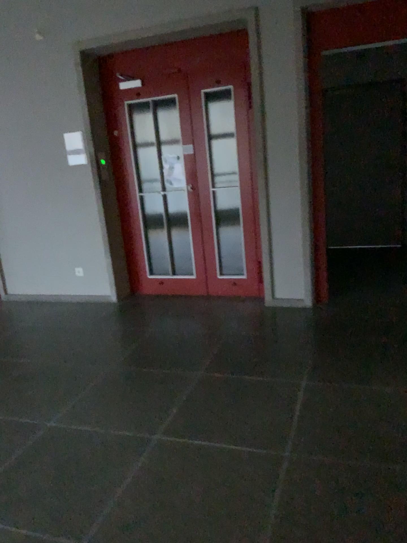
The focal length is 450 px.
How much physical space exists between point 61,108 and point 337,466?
3895 millimetres

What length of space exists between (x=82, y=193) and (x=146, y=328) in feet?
5.22

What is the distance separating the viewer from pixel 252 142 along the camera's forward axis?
4.02 metres

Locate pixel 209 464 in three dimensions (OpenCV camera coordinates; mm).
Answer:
(34, 922, 2096)

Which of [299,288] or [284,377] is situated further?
[299,288]

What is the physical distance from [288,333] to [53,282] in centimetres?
273

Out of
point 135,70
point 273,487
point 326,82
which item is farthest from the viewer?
point 135,70

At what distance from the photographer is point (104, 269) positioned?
4.66 m

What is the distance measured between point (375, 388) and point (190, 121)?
9.20 ft

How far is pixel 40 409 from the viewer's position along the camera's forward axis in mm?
2730

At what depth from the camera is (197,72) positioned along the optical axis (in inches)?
160

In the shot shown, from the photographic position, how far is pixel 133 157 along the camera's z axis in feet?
15.0

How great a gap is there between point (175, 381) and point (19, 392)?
3.40 feet

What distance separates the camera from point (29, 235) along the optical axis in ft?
16.0

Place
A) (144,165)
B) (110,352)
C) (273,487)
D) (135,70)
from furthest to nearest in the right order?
(144,165), (135,70), (110,352), (273,487)

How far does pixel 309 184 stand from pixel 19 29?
3.11 meters

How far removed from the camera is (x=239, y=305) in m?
4.23

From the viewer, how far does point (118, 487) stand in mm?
2004

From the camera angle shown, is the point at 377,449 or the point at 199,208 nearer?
the point at 377,449

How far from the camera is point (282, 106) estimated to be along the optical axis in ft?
12.0

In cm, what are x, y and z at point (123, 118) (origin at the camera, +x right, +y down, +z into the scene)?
(-78, -144, 445)

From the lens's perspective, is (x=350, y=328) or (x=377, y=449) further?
(x=350, y=328)

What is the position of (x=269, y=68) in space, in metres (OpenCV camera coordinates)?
(0.53, -1.57, 3.60)
